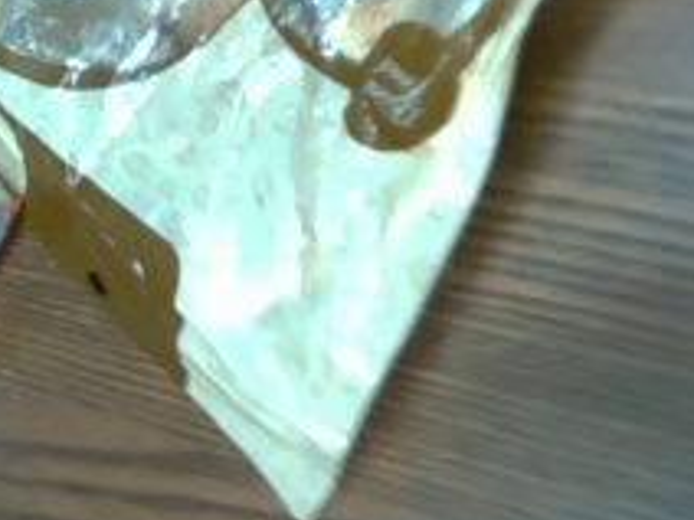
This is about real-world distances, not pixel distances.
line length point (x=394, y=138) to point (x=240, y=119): 3.1cm
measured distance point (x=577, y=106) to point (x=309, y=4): 5.4cm
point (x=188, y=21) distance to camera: 20.6cm
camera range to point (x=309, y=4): 19.6cm
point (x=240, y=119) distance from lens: 20.2cm
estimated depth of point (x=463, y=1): 18.1cm
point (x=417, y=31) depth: 18.6cm
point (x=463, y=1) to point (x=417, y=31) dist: 1.0cm
